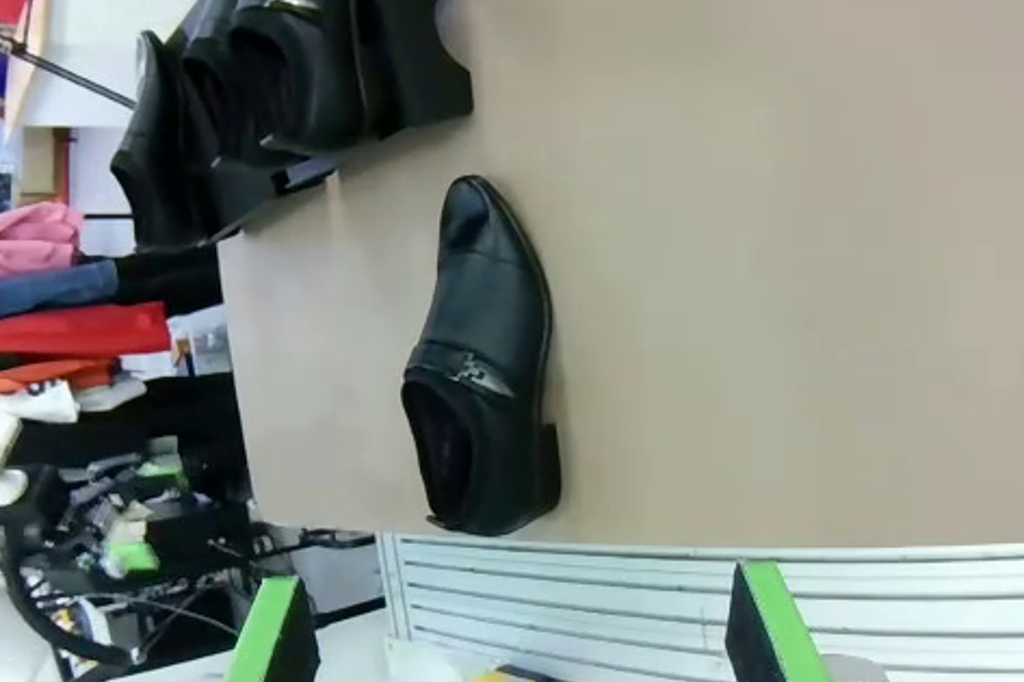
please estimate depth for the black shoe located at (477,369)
~55.2 cm.
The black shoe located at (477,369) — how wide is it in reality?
~9.7 cm.
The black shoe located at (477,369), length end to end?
~26.8 cm.
